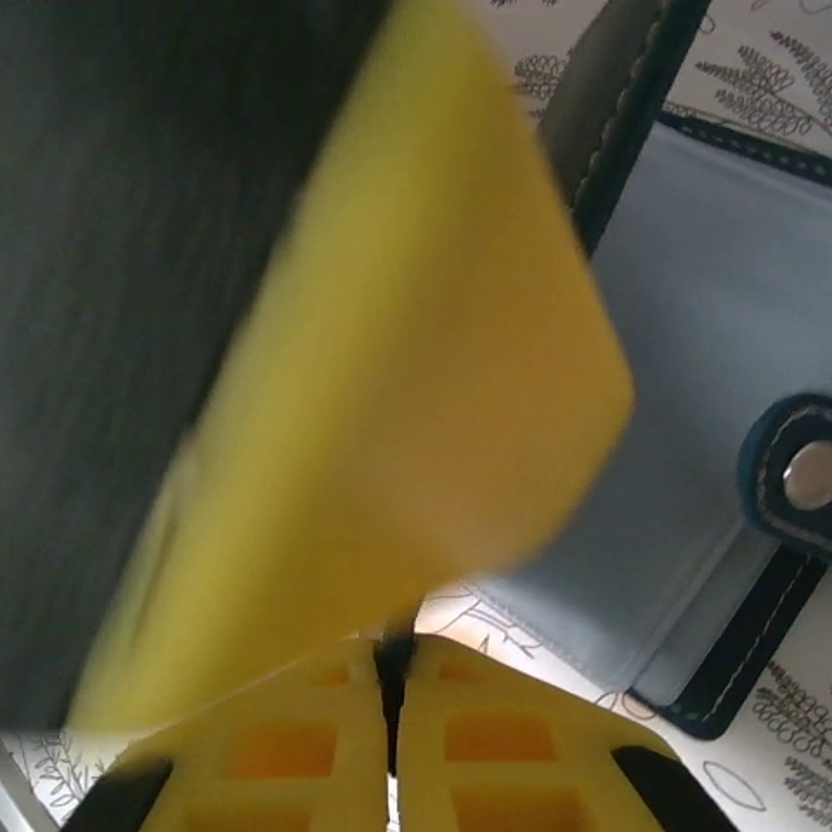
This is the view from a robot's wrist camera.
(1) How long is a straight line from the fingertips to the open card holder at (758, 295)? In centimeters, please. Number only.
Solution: 10
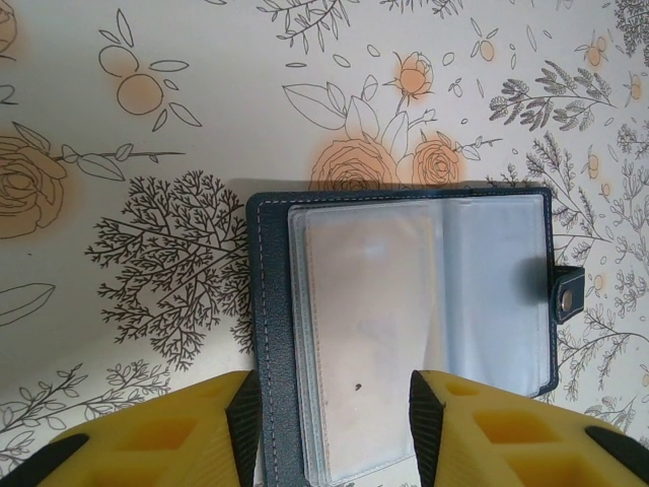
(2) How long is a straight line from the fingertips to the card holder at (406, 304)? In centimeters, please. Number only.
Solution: 6
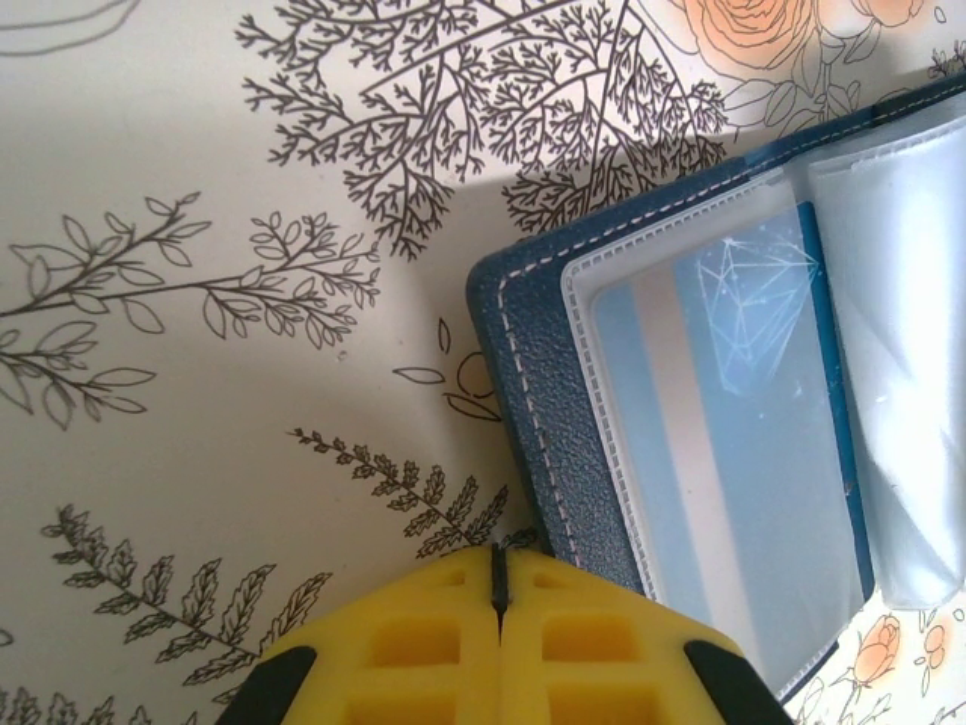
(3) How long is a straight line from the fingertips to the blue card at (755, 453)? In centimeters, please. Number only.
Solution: 5
